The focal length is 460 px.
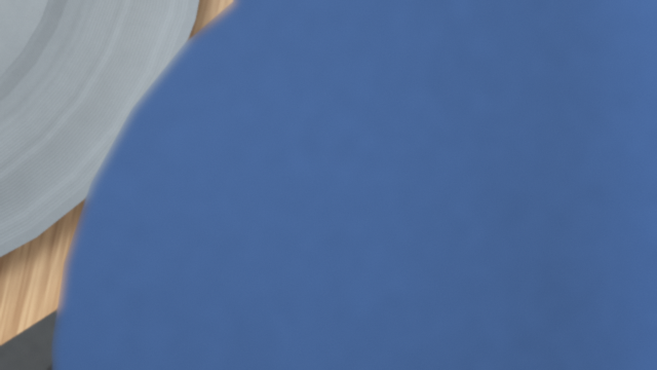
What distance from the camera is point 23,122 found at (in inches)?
6.11

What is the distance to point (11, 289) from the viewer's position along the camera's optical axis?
0.17m

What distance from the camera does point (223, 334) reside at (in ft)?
0.05

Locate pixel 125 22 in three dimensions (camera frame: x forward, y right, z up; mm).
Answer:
(153, -67, 54)

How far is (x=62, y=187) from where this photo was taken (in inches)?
5.95

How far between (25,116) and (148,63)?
0.154 feet

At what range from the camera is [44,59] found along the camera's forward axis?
0.16 m

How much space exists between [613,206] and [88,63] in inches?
6.73

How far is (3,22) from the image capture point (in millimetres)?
160

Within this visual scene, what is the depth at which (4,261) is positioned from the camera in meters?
0.17

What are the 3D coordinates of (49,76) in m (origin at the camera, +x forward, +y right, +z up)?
(0.156, -0.095, 0.037)

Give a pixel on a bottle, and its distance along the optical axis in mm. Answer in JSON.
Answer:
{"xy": [380, 194], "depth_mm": 14}

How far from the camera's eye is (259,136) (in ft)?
0.05

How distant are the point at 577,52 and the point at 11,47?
193 millimetres
